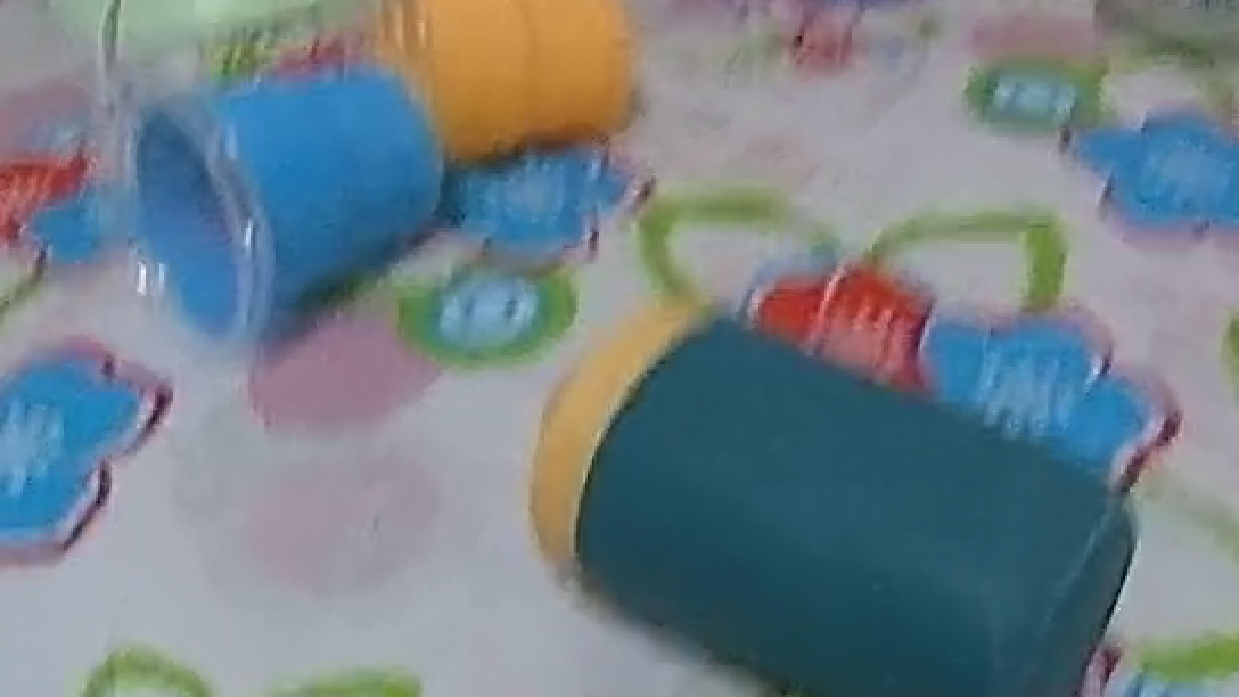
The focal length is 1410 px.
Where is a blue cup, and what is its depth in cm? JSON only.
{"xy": [279, 194], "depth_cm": 35.8}
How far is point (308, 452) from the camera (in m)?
0.35
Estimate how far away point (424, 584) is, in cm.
31.3
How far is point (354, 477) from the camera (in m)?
0.34
